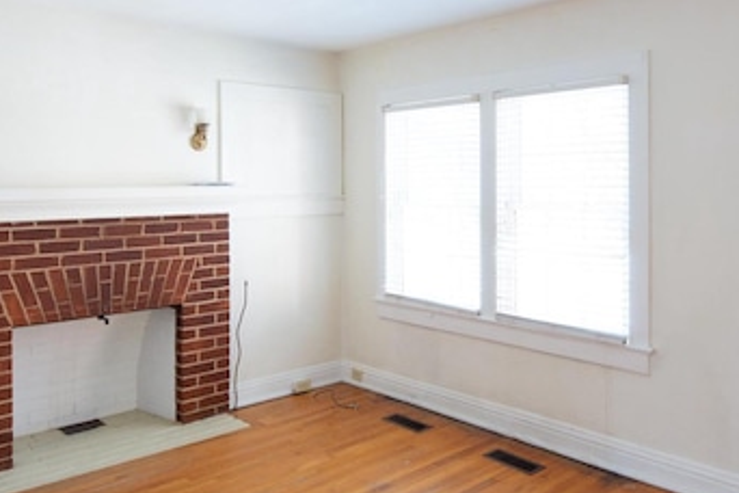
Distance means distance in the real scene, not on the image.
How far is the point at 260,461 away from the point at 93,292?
1.31 meters

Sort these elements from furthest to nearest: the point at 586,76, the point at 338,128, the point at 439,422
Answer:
the point at 338,128
the point at 439,422
the point at 586,76

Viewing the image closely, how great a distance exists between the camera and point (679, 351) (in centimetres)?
319

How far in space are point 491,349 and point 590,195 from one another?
3.74 feet

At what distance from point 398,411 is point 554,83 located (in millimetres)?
2238

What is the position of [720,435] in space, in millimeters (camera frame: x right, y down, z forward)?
(1574, 844, 3022)

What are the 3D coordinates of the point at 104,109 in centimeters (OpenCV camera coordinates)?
(-143, -74, 440)

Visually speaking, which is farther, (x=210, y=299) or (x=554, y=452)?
(x=210, y=299)

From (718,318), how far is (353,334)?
9.36 feet

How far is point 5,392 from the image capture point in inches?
157

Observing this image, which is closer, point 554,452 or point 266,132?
point 554,452

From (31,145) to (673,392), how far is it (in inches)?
137

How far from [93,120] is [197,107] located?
23.9 inches

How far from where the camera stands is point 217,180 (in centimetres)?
484

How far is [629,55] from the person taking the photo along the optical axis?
338cm

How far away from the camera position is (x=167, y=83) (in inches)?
182

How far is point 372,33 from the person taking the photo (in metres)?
4.66

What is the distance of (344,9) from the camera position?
13.3ft

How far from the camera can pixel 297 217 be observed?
519cm

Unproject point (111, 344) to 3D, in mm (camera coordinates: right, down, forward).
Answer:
(-1550, 620, 4717)

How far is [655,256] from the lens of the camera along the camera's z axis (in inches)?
129

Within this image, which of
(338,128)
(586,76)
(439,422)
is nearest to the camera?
(586,76)

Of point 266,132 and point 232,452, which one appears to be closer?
point 232,452
